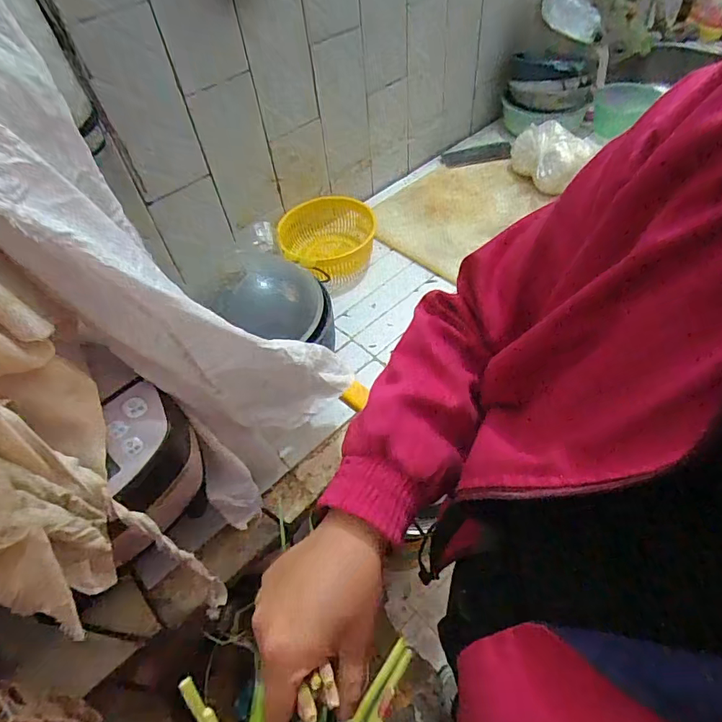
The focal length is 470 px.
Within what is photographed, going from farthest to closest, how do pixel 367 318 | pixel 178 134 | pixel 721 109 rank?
pixel 367 318
pixel 178 134
pixel 721 109

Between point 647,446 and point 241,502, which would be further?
point 241,502

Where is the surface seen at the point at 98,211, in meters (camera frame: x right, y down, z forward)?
(-0.210, -0.120, 0.377)

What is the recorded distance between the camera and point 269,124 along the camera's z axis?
0.833 meters

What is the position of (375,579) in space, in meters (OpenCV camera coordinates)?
(0.009, 0.138, 0.296)

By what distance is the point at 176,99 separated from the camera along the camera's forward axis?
0.699 m

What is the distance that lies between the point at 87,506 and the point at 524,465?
345 mm

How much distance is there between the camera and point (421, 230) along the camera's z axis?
1006mm

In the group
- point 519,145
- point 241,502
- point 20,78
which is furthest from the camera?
point 519,145

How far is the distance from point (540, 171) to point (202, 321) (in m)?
0.859

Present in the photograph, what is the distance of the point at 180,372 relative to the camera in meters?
0.473

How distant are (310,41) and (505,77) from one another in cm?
78.3

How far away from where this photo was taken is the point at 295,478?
703 millimetres

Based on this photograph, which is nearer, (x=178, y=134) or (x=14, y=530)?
(x=14, y=530)

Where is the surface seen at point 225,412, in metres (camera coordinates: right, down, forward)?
(-0.158, 0.060, 0.546)

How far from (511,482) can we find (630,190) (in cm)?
16.1

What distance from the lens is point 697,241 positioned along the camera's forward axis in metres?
0.199

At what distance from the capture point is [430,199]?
1.078 meters

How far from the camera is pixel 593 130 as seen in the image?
4.107 feet

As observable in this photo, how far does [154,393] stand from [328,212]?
65.0 cm

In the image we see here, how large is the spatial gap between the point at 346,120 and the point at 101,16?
18.95 inches

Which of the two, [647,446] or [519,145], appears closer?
[647,446]

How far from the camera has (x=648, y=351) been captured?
0.215 metres
